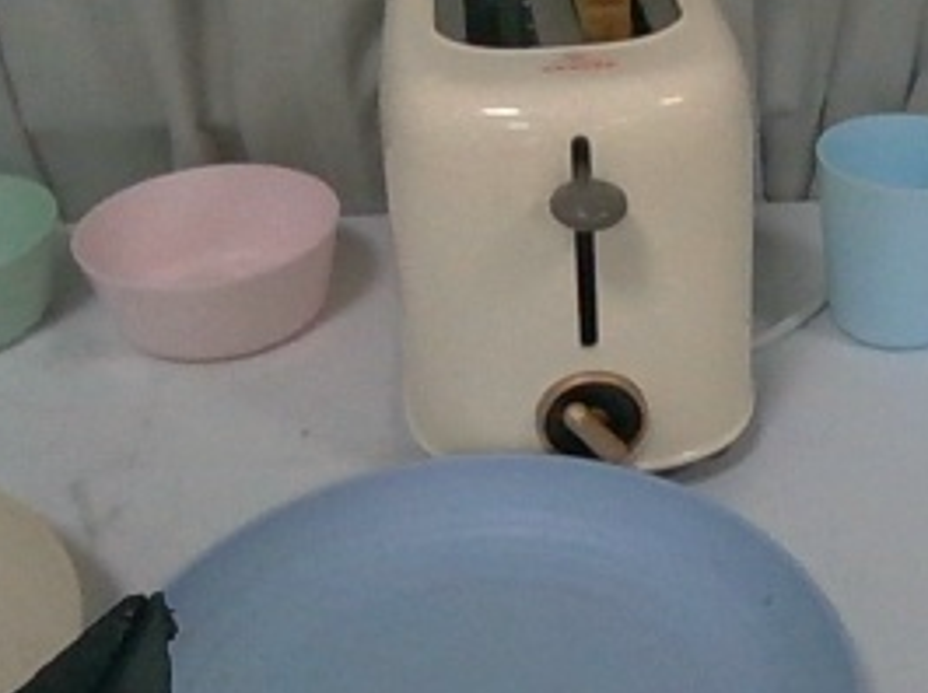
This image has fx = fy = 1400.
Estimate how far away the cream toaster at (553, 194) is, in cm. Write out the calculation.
Real size ≈ 12.5 cm
Edge pixels: (390, 194), (751, 194)
Size in the image = 751 - 390 = 361 px
Depth = focal length × real size / size in the image = 1400 × 12.5 / 361 = 48.5 cm
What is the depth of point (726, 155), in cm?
47.4
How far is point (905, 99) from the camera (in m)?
0.690
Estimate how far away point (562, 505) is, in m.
0.495
